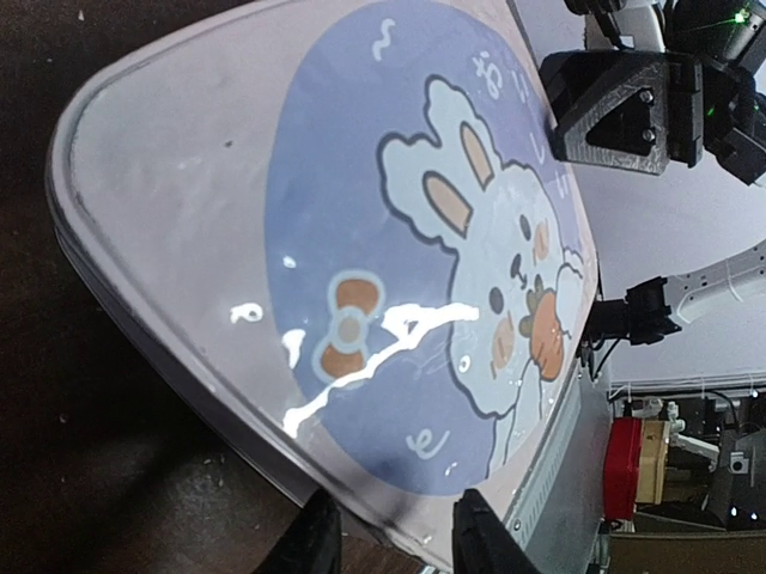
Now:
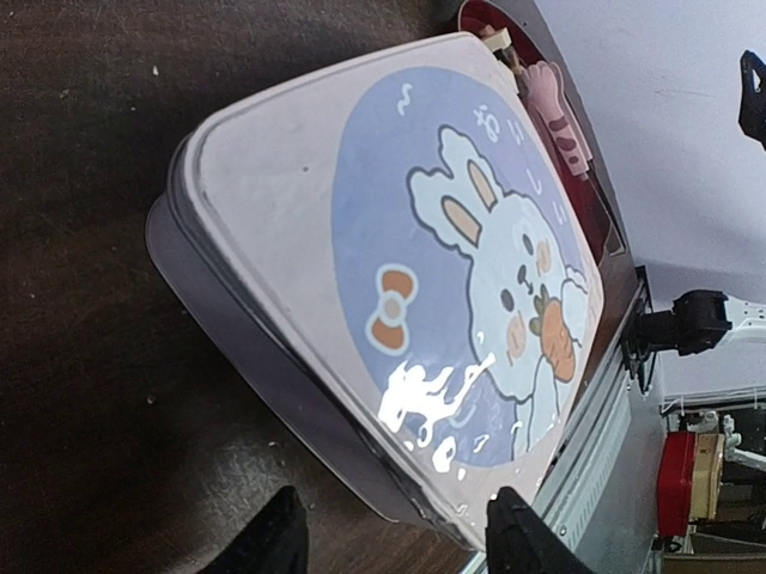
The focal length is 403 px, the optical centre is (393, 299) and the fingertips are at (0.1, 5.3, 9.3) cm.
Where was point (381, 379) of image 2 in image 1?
[332, 420]
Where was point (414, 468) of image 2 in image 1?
[375, 511]
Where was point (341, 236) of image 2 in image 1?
[279, 237]
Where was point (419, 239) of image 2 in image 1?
[390, 233]
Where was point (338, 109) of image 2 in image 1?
[285, 53]
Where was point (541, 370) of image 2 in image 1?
[527, 375]
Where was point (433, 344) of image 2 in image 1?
[401, 368]
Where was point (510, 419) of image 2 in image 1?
[488, 437]
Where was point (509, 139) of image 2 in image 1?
[512, 95]
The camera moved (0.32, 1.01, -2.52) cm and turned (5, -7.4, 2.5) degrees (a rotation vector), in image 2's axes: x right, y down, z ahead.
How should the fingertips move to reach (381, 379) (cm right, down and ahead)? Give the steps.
Match in image 1: (332, 420)
Lens distortion: small
Without the rotation = (332, 420) rotated by (-5, 7.4, -2.5) degrees = (390, 459)
Parallax in y = 459 - 379 = 80 px
Pixels from centre = 459 - 299 = 160 px
Depth = (focal length * move down - pixels from centre * move ahead) / parallax = (403 * 1.01 - 160 * (-2.52)) / 80 = (407.03 - (-403.2)) / 80 = 810.23 / 80 = 10.1 cm
Right of the camera = (x - centre x) * depth / focal length = (381 - 393) * 10.1 / 403 = -0.3 cm
Down from the camera = (y - centre y) * depth / focal length = (379 - 299) * 10.1 / 403 = 2.0 cm
Offset = (right, down, depth) - fingertips = (-0.3, 2.0, 10.1) - (0.1, 5.3, 9.3) = (-0.4, -3.3, 0.8) cm
Between the fingers? no
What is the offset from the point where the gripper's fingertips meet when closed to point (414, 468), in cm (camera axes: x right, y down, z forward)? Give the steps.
Match in image 1: (375, 511)
Lens distortion: large, but it mostly cancels out here
Without the rotation = (375, 511) rotated by (-5, 7.4, -2.5) degrees = (438, 559)
Parallax in y = 559 - 468 = 91 px
Pixels from centre = 559 - 299 = 260 px
Depth = (focal length * move down - pixels from centre * move ahead) / parallax = (403 * 1.01 - 260 * (-2.52)) / 91 = (407.03 - (-655.2)) / 91 = 1062.23 / 91 = 11.7 cm
Right of the camera: about 0.6 cm
Down from the camera: about 5.2 cm
Offset = (right, down, depth) - fingertips = (0.6, 5.2, 11.7) - (0.1, 5.3, 9.3) = (0.5, -0.1, 2.4) cm
Between the fingers? no
